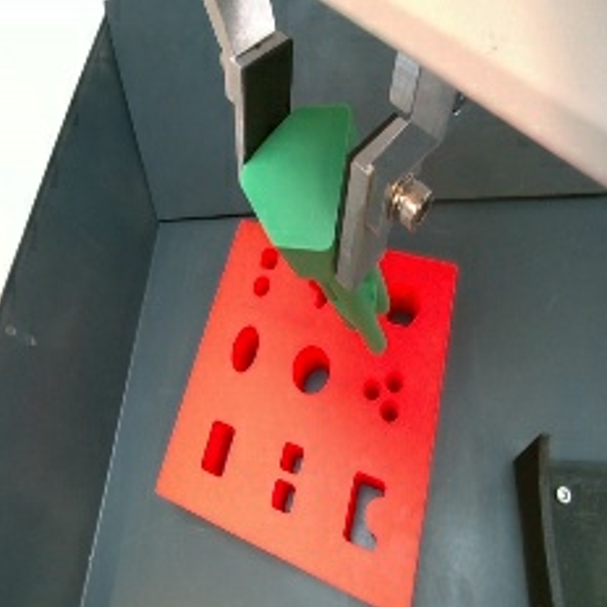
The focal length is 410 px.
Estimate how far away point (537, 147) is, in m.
0.42
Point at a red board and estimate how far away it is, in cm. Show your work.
Location: (372, 433)
Opposite edges: (187, 392), (433, 442)
Size in the image = sqrt((433 - 187)**2 + (442 - 392)**2) = 251 px
Real size ~ 22.8 cm
Depth = focal length * real size / size in the image = 410 * 22.8 / 251 = 37.2 cm
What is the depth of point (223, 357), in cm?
40.8
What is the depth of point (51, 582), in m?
0.39
